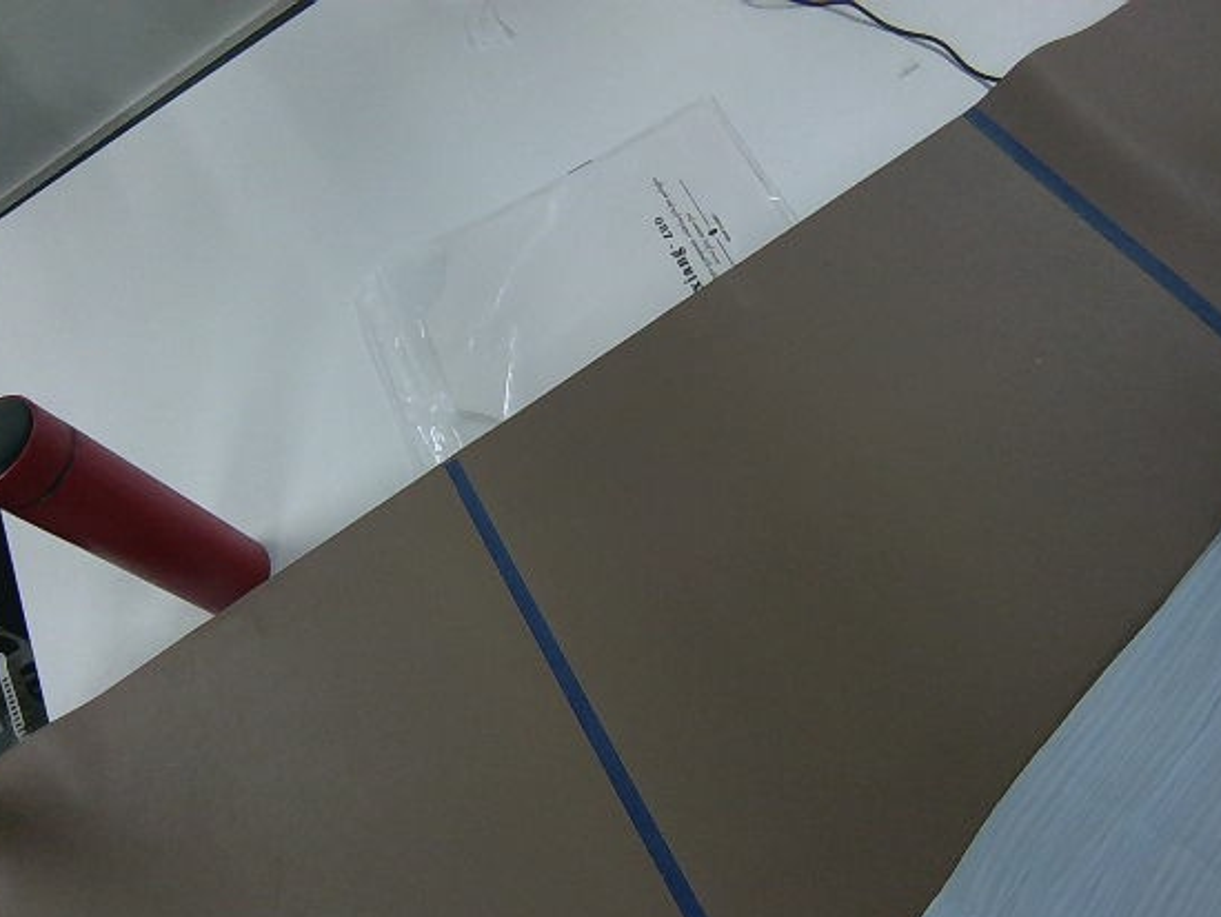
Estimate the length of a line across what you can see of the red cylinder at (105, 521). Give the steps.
True size ≈ 6.0 cm
Edges: (91, 551), (132, 467)
Apparent size = √((132 − 91)² + (551 − 467)²) = 93 px
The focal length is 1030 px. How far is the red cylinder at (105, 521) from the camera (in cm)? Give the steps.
Distance = focal length × true size / apparent size = 1030 × 6.0 / 93 = 66.5 cm
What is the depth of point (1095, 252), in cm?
59.2
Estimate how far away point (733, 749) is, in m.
0.534
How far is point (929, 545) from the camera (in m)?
0.549
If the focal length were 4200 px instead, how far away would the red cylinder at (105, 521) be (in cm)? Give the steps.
Distance = focal length × true size / apparent size = 4200 × 6.0 / 93 = 271.0 cm
